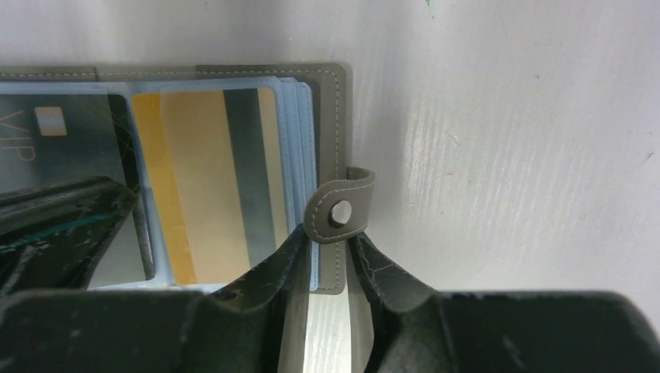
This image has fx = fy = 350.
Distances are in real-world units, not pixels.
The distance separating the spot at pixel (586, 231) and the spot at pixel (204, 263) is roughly 17.1 centimeters.
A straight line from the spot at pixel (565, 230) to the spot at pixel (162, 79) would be 18.3 centimeters long.
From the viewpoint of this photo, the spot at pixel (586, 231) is 15.1 centimeters away.
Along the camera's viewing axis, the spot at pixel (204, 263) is 15.9 centimeters out.
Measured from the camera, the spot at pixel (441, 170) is 14.8 centimeters away.
